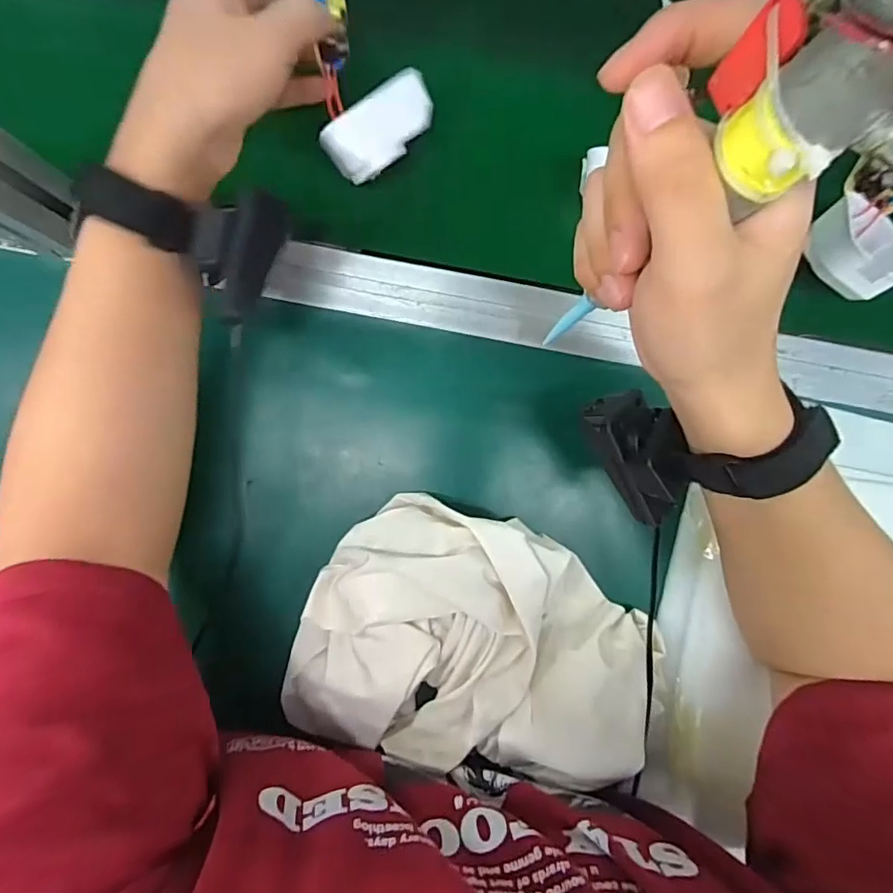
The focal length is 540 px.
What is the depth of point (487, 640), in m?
0.32
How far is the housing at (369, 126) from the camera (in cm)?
33.2
